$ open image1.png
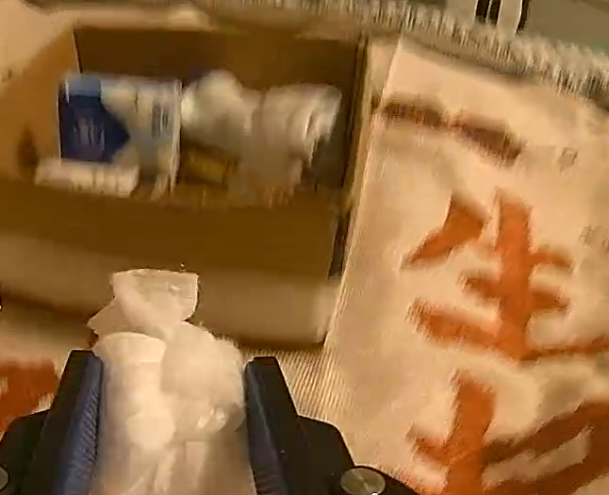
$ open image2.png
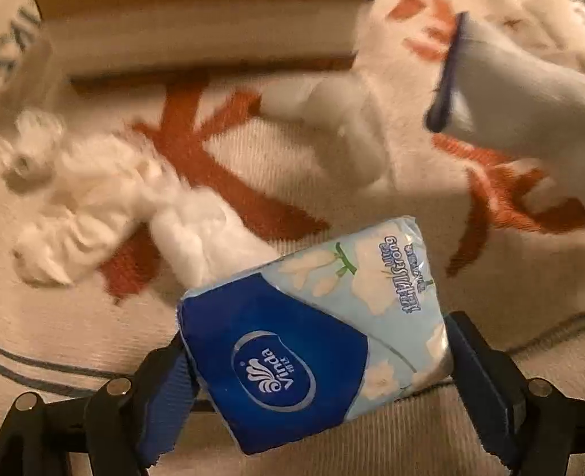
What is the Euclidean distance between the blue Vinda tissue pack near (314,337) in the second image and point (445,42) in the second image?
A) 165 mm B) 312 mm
B
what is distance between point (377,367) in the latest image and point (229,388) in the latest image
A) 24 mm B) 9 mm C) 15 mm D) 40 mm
D
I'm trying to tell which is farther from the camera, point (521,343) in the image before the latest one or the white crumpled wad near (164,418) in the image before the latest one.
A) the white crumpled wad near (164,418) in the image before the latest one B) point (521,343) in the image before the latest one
B
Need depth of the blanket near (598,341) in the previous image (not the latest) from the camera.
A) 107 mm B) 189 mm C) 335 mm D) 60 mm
C
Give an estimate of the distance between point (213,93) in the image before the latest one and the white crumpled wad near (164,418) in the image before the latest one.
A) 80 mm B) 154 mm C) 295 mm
C
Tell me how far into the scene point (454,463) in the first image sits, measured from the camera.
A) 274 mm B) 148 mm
A
